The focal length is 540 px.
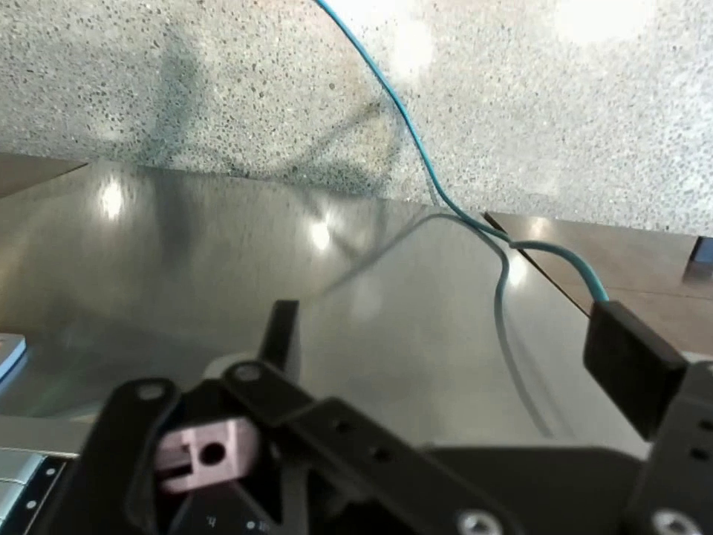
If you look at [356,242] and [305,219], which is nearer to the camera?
[356,242]

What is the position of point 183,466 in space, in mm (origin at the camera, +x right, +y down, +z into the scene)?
(-35, 40, 110)

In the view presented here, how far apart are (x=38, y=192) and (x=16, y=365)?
1.298 feet

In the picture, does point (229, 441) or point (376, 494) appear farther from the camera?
point (229, 441)

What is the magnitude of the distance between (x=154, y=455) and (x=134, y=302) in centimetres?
33.1

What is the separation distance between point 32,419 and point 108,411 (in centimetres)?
16.7

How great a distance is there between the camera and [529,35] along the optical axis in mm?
848

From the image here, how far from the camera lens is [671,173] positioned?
0.939 meters

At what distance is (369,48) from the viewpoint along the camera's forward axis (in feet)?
2.769

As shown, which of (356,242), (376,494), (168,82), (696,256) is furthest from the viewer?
(168,82)

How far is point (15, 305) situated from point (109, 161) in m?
0.522

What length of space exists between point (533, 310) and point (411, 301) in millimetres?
113

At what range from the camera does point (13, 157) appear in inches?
30.26

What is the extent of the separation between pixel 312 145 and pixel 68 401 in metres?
0.679

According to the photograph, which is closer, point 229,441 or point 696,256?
point 229,441

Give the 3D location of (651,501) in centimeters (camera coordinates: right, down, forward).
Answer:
(3.9, 3.1, 7.3)

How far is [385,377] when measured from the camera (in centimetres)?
35.2

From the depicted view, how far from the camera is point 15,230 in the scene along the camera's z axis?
0.486m

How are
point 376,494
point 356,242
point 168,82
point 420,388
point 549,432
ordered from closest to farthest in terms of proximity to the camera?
point 376,494 < point 549,432 < point 420,388 < point 356,242 < point 168,82

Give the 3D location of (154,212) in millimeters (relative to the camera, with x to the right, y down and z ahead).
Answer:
(-229, -63, 611)

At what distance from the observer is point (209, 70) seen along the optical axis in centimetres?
84.7

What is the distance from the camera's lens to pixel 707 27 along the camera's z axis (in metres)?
0.857

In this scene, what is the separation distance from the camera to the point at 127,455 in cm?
9.0
